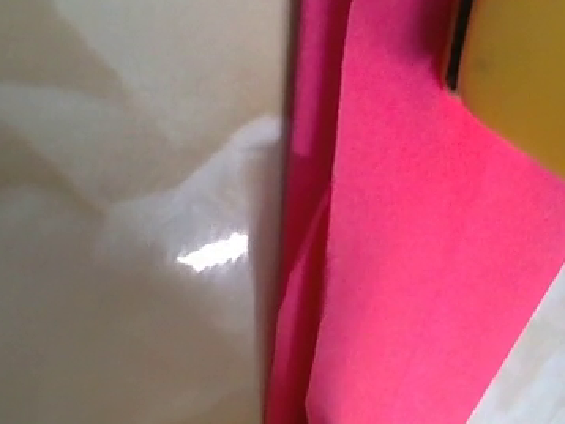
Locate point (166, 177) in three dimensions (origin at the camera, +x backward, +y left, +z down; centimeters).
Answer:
(-6.3, 1.1, -0.3)

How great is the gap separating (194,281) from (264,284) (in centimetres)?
1.0

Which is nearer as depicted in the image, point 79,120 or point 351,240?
point 79,120

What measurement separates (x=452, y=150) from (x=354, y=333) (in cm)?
2.9

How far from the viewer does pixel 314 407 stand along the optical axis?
0.086 metres

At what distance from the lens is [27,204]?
5.5cm

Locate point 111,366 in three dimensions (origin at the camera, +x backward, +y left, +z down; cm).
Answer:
(-6.5, 1.8, 1.6)

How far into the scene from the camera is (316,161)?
7.2 cm

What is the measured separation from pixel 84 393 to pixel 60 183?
0.023 m

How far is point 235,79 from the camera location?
2.53 inches

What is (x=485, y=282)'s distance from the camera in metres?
0.105

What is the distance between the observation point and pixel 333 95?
0.231 ft

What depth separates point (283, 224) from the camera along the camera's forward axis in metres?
0.074

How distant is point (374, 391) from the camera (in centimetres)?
9.5

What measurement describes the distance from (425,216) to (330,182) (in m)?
0.020

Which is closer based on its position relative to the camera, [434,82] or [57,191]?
[57,191]

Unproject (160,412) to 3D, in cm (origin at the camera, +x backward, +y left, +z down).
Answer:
(-7.1, 1.4, 2.3)

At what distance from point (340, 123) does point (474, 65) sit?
16mm

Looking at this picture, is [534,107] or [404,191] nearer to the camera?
[534,107]

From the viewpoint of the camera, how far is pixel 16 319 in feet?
0.188
